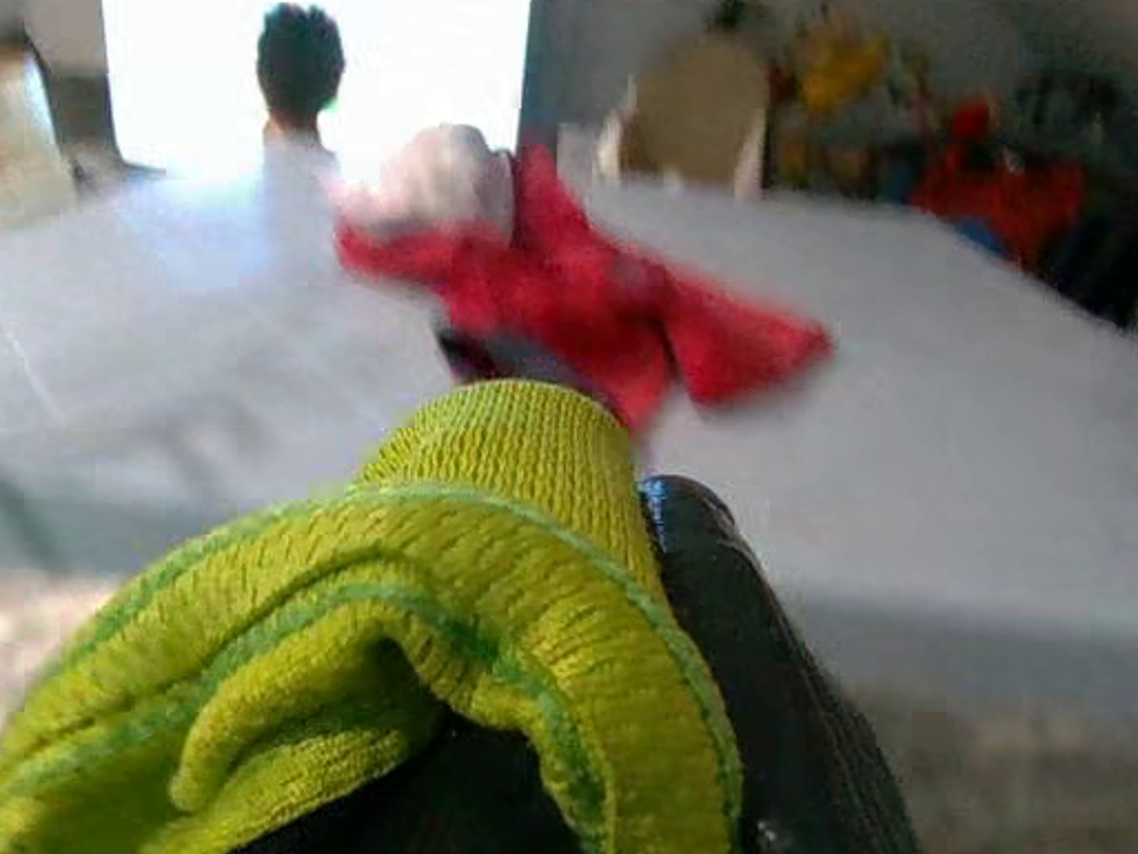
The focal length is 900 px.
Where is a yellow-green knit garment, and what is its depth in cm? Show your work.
Pixel: (287, 657)
Edge pixels: (80, 631), (720, 700)
Apparent span = sqrt((720 - 80)^2 + (700 - 631)^2) = 644 px
Real span: about 4.2 cm
Depth = focal length * real span / apparent span = 900 * 4.2 / 644 = 5.9 cm
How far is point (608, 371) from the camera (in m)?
0.429
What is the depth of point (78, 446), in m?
0.325
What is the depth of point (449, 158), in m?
0.562
